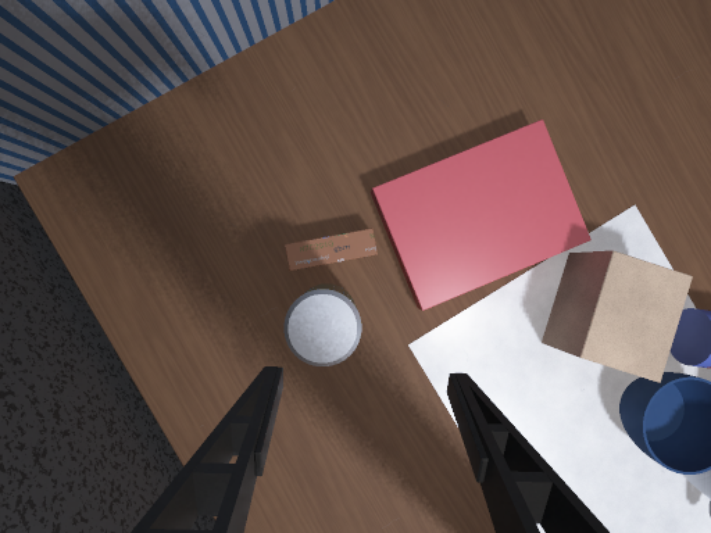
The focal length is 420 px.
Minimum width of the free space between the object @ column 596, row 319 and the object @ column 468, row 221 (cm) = 0.9
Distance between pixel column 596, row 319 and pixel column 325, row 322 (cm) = 26.3
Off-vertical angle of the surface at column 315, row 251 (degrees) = 90
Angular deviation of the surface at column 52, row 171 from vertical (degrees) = 90
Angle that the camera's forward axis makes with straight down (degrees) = 2
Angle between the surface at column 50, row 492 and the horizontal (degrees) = 90
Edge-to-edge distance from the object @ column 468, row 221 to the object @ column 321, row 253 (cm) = 1.6
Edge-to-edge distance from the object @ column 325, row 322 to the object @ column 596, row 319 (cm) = 21.6
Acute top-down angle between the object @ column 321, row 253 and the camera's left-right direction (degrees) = 11
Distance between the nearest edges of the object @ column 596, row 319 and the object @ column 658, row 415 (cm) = 2.3
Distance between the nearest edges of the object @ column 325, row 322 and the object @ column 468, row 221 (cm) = 6.4
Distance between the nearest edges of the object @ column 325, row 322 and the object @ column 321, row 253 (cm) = 2.1
